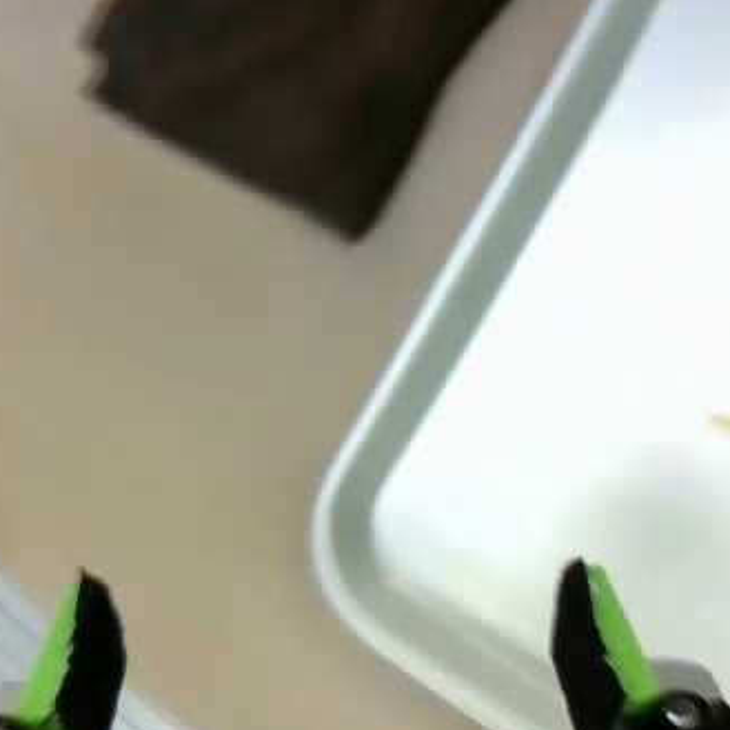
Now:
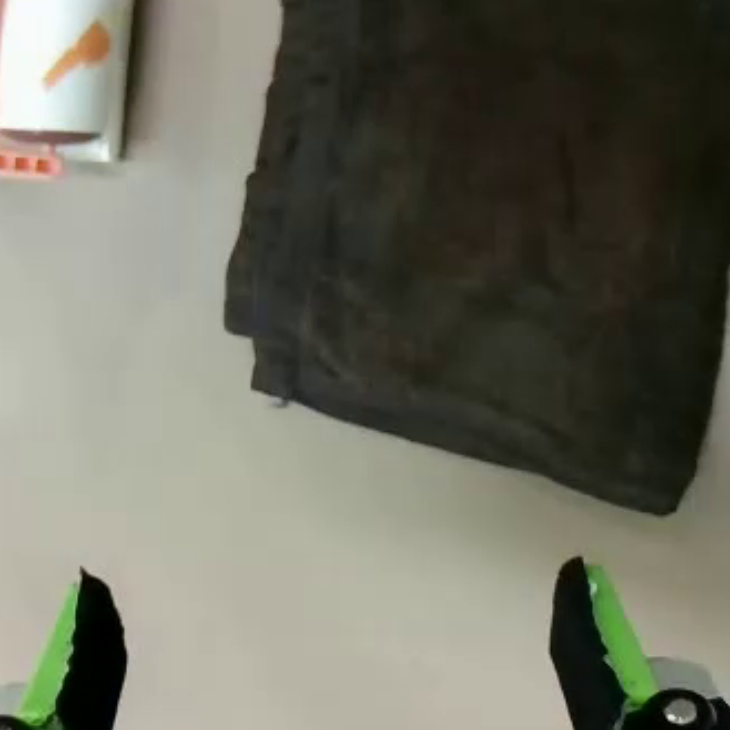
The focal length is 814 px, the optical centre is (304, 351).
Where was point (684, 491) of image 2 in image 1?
[365, 231]
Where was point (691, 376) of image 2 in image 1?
[390, 146]
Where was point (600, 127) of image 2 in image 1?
out of view
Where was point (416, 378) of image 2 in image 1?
[201, 105]
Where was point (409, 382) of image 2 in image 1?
[195, 108]
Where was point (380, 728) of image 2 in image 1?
[80, 396]
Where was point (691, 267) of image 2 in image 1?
[413, 74]
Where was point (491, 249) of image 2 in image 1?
[285, 30]
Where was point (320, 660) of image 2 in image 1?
[53, 326]
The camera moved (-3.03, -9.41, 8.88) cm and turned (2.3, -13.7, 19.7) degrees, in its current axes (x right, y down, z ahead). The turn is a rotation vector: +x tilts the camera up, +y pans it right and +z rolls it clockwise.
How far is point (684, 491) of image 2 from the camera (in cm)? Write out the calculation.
Same point in image 1: (365, 231)
Lens distortion: too large to triangulate
Estimated depth ≈ 21.9 cm
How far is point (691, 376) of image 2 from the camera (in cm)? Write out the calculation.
Same point in image 1: (390, 146)
Lens distortion: too large to triangulate
Estimated depth ≈ 21.2 cm
